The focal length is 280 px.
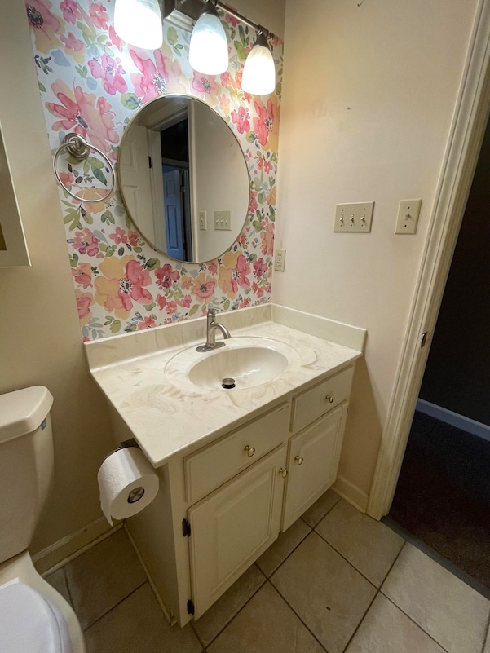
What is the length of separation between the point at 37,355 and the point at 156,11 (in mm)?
1034

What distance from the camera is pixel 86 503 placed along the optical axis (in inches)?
43.3

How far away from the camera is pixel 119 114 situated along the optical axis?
0.84 metres

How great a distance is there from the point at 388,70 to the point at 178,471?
4.39 ft

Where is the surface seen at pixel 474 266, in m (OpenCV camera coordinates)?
(1.36, -0.36, 1.69)

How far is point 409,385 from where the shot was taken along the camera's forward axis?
107cm

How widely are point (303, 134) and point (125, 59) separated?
2.25 feet

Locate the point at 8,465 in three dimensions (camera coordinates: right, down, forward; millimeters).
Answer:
(-605, 354, 718)

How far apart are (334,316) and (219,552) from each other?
0.93 meters

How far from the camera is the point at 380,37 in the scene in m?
0.90

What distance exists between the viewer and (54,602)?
2.34 feet

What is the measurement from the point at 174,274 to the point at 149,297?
131 millimetres

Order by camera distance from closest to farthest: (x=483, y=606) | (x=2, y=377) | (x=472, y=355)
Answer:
(x=2, y=377), (x=483, y=606), (x=472, y=355)

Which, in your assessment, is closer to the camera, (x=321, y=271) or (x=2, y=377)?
(x=2, y=377)

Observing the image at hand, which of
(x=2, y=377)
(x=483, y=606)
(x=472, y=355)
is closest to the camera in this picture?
(x=2, y=377)

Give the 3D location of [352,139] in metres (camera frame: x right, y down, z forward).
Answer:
(0.39, -0.68, 1.02)

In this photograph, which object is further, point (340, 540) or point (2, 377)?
point (340, 540)

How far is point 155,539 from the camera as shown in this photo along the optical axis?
0.88 meters

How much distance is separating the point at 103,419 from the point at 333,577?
104cm

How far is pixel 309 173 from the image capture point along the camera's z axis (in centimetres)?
117

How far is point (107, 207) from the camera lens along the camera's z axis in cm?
88

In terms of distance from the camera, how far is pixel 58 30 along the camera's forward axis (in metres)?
0.71
